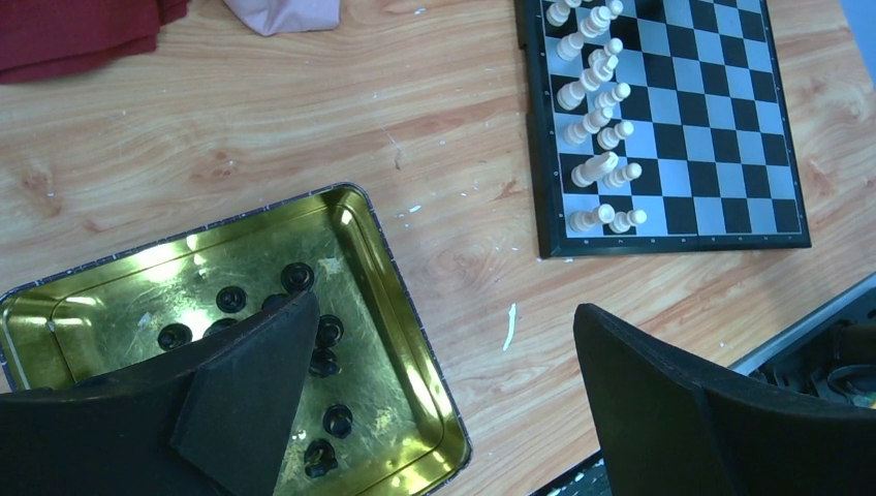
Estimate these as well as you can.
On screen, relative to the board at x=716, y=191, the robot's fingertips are lower.
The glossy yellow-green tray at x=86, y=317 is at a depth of 23.3 cm.
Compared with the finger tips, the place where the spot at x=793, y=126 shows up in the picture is higher.
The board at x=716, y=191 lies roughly 33.6 cm from the fingertips.
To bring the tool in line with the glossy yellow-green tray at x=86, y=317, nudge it left.
